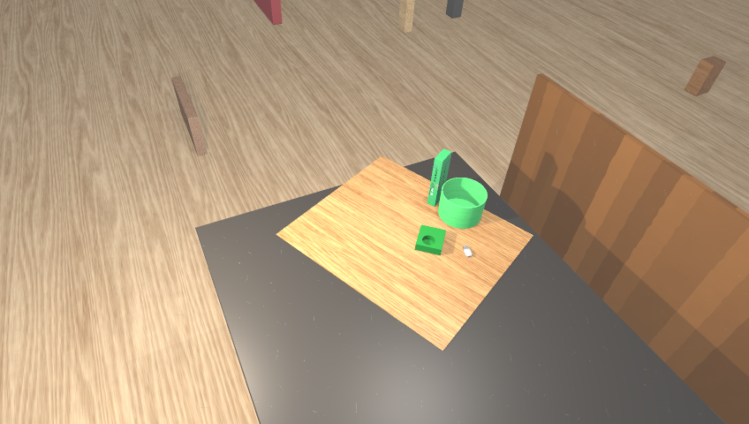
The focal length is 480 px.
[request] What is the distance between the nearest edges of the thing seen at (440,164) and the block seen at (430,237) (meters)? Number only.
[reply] 0.091
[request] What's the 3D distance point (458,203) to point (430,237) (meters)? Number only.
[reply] 0.159
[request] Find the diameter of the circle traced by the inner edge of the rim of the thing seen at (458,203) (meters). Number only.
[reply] 0.106
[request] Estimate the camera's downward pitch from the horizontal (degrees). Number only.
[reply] 44
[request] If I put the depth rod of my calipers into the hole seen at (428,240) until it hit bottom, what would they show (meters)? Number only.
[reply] 0.014
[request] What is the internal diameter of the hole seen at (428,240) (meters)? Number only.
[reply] 0.030
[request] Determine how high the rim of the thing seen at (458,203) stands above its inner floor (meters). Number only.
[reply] 0.069
